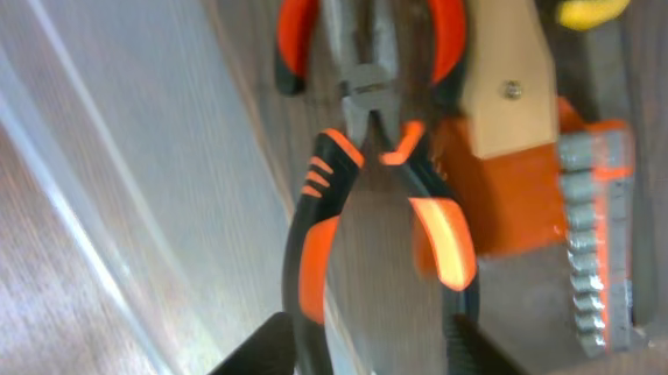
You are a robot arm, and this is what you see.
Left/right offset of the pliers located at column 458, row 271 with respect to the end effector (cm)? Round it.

Probably 3cm right.

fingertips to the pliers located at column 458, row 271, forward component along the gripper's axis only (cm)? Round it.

Looks like 3cm.

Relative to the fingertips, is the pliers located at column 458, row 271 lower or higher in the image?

In the image, the pliers located at column 458, row 271 appears higher than the fingertips.

